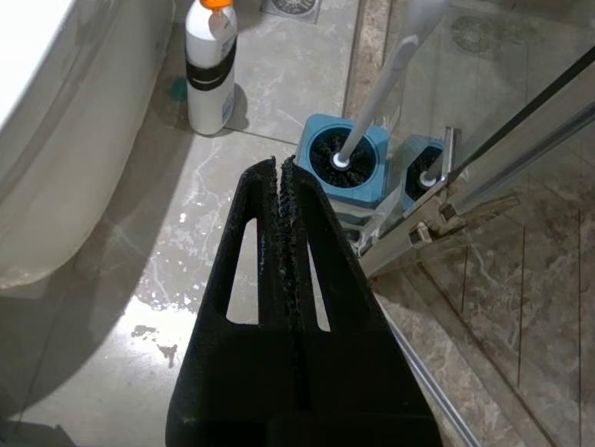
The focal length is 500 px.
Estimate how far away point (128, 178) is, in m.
0.700
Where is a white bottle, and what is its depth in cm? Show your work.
Pixel: (210, 70)
Opposite edges: (186, 56), (236, 57)
Span in pixels = sqrt((236 - 186)^2 + (57 - 56)^2) = 50 px
Actual span: about 6.0 cm
Depth = focal length * actual span / span in pixels = 500 * 6.0 / 50 = 60.0 cm
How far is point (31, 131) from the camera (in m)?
0.359
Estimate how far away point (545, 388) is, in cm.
61.8
